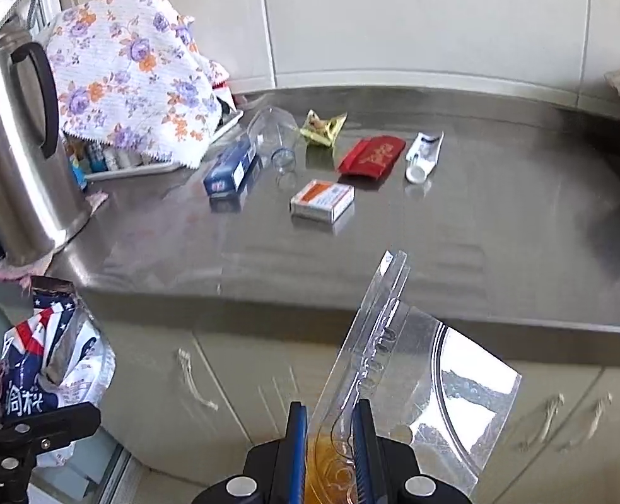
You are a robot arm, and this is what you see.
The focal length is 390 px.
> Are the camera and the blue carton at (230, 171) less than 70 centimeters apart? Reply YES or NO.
YES.
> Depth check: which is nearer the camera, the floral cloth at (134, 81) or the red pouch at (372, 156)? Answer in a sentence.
Between the red pouch at (372, 156) and the floral cloth at (134, 81), the nearer to the camera turns out to be the red pouch.
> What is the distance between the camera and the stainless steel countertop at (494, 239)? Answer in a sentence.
In this image, the depth of the stainless steel countertop at (494, 239) is roughly 34 centimeters.
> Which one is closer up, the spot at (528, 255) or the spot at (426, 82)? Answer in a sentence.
Comparing the spot at (528, 255) and the spot at (426, 82), the smaller distance from the camera belongs to the spot at (528, 255).
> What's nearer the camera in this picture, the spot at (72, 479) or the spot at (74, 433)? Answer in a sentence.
In this photo, of the spot at (72, 479) and the spot at (74, 433), the one closer to the camera is the spot at (74, 433).
